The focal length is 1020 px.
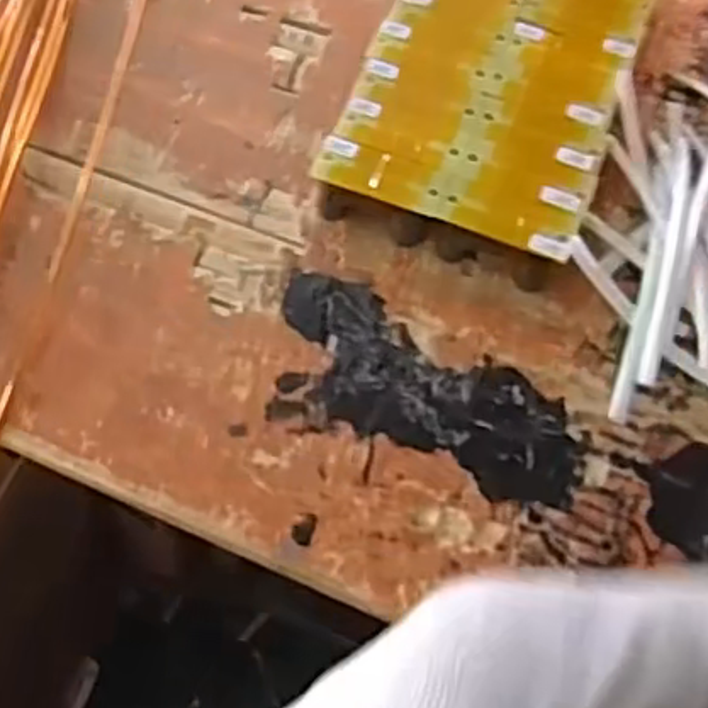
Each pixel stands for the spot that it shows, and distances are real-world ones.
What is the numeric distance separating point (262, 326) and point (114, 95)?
17.6 cm

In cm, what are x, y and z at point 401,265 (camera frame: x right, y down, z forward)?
(2.5, -4.9, 57.2)

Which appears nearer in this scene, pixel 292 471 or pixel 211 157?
pixel 292 471

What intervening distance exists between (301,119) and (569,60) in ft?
0.531

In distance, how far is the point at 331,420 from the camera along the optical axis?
51.9cm

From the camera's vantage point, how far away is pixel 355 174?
559mm

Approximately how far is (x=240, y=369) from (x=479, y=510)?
0.139m

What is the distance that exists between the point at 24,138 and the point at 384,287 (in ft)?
0.717

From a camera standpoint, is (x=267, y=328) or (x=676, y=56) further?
(x=676, y=56)

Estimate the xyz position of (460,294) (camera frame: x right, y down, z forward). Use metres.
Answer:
(0.057, -0.032, 0.569)

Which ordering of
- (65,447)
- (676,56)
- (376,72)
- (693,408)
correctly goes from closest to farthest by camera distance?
(65,447)
(693,408)
(376,72)
(676,56)

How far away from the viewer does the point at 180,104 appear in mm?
613

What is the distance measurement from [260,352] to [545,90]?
0.762ft

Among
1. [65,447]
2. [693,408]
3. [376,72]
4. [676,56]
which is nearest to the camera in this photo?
[65,447]

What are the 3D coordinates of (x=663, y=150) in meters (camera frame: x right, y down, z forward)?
(0.179, -0.120, 0.629)

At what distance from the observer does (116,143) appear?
1.925ft

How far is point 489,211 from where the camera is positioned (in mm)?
555

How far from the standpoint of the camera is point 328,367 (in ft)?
1.751

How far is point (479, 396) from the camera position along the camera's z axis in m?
0.535

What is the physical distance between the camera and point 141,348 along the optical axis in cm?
52.7

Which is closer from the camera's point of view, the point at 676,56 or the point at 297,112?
the point at 297,112

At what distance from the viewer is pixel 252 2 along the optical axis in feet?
2.207

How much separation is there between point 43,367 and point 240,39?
0.867 feet
